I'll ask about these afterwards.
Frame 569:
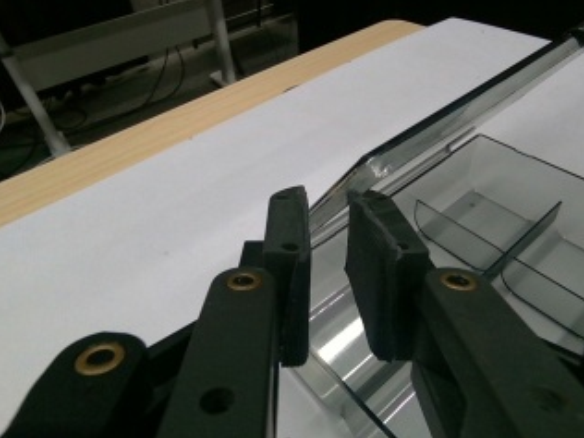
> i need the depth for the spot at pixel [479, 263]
23 cm
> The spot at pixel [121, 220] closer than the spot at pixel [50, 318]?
no
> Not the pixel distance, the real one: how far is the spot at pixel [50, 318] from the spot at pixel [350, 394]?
19 cm
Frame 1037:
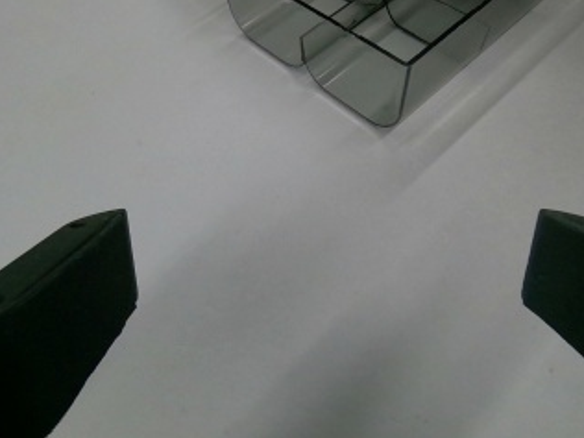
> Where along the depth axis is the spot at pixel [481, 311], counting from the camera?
15 cm
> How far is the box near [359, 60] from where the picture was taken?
17 cm
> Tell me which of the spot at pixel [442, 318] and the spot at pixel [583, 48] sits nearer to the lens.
the spot at pixel [442, 318]
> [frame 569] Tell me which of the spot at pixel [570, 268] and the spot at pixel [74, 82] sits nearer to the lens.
the spot at pixel [570, 268]
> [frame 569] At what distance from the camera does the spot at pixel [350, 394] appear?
15 cm
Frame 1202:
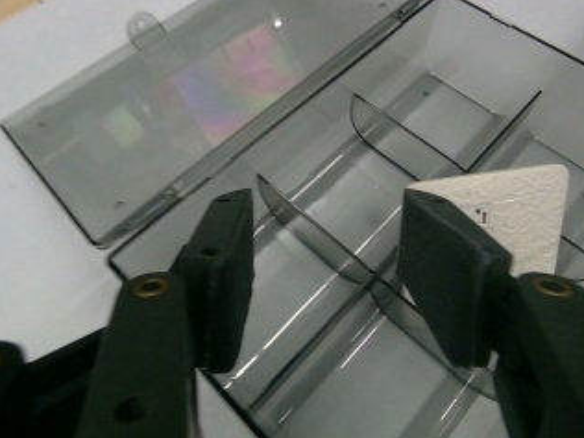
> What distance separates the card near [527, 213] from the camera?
14 cm
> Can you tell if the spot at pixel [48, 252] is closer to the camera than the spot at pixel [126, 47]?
yes
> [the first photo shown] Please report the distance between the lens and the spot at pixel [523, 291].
22 cm
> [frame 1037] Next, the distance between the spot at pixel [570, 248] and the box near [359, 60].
12 cm
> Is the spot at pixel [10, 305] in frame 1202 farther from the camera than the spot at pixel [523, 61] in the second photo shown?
no
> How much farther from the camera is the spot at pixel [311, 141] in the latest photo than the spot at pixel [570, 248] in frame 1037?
12 cm
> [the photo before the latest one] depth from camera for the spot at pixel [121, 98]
22 cm
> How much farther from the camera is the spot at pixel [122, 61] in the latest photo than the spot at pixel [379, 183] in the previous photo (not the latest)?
5 cm
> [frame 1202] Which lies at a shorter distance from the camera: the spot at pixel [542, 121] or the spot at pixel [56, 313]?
the spot at pixel [56, 313]
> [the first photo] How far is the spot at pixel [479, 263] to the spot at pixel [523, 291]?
3 cm
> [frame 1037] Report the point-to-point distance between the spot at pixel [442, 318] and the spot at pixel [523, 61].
14 cm
